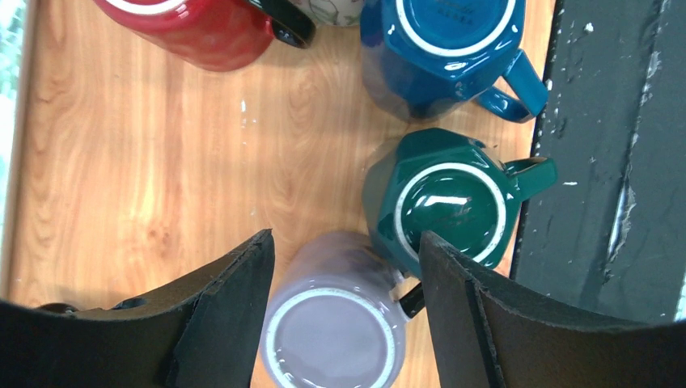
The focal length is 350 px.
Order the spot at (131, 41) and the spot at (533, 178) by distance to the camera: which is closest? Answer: the spot at (533, 178)
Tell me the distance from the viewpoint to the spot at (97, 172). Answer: around 0.274 metres
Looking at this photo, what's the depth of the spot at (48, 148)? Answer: around 0.274 metres
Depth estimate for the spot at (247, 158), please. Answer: around 0.265 metres
